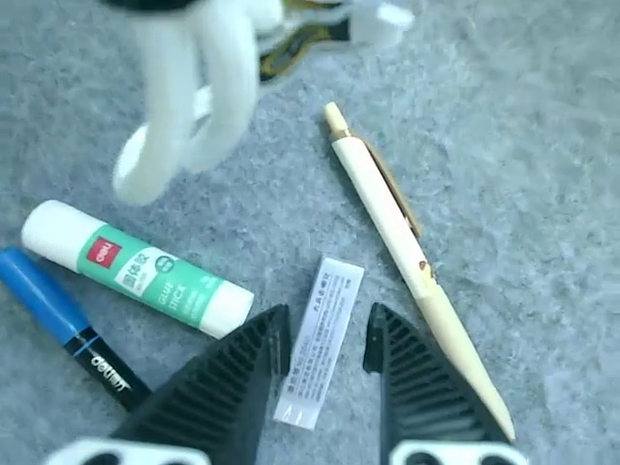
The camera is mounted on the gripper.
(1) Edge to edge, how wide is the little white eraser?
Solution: roughly 1.6 centimetres
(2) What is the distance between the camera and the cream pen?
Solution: roughly 15.8 centimetres
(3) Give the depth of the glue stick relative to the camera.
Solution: roughly 15.0 centimetres
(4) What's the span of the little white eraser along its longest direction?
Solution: roughly 5.9 centimetres
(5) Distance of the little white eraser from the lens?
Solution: roughly 15.4 centimetres
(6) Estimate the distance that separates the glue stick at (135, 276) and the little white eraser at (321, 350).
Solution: roughly 6.9 centimetres
